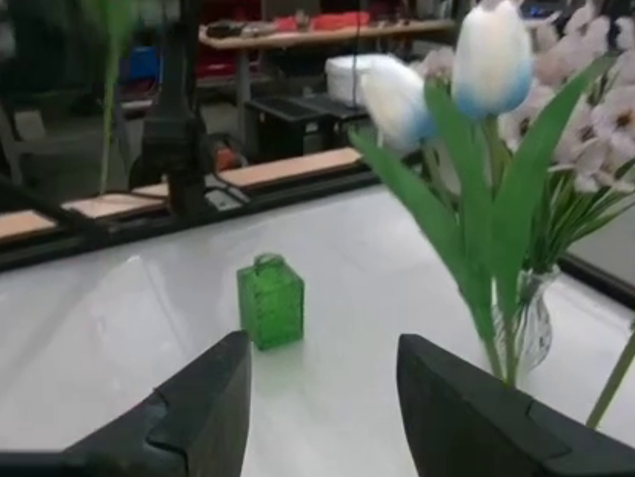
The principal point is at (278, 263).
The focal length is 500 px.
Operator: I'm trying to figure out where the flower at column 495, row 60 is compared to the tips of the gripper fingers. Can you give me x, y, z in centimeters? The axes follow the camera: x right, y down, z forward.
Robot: (7.9, -10.3, 9.6)
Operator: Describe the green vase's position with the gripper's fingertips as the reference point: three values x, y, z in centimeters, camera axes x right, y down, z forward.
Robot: (-2.1, 0.0, 36.6)
